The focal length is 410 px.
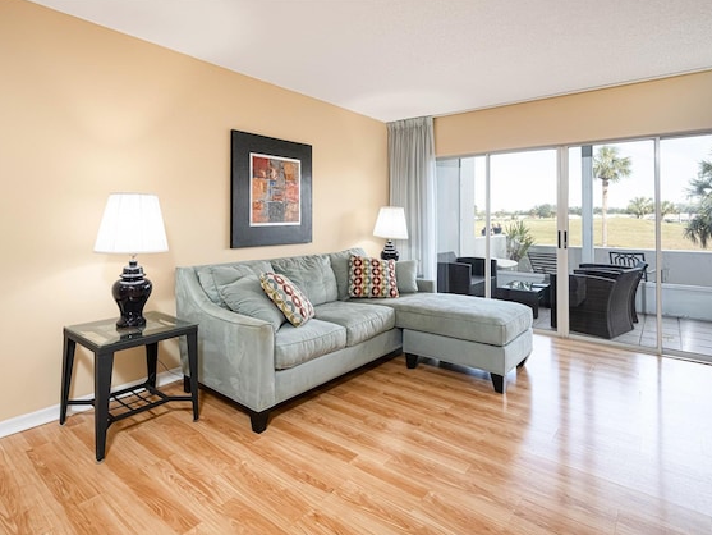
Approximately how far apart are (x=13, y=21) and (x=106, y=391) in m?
2.09

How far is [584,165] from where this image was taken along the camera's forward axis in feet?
13.2

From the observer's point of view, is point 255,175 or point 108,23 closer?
point 108,23

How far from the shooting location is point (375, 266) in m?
3.88

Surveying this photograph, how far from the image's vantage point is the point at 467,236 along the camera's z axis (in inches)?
193

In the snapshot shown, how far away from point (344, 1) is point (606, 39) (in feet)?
6.09

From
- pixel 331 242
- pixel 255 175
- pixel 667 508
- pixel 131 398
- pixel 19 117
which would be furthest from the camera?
pixel 331 242

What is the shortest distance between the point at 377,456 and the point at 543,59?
3.08 meters

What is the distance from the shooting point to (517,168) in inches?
176

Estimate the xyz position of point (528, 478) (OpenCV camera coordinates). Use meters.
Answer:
(0.81, 0.99, 1.93)

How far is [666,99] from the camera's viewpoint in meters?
3.53

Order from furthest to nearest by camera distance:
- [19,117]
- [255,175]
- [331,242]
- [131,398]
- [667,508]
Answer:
[331,242] → [255,175] → [131,398] → [19,117] → [667,508]

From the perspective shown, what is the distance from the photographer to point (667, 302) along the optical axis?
3.69 m

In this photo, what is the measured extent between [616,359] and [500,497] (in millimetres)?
2452

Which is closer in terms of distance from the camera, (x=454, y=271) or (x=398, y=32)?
(x=398, y=32)

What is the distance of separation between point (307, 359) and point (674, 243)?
338 cm

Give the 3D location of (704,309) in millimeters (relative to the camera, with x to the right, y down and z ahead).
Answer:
(3050, 362, 3541)

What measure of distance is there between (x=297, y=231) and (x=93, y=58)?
200 centimetres

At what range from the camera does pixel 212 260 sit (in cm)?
334

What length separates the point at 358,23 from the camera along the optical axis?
8.49 ft

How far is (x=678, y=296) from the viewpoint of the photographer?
364cm

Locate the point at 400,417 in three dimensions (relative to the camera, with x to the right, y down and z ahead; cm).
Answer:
(28, 94, 256)

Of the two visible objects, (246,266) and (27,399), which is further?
(246,266)
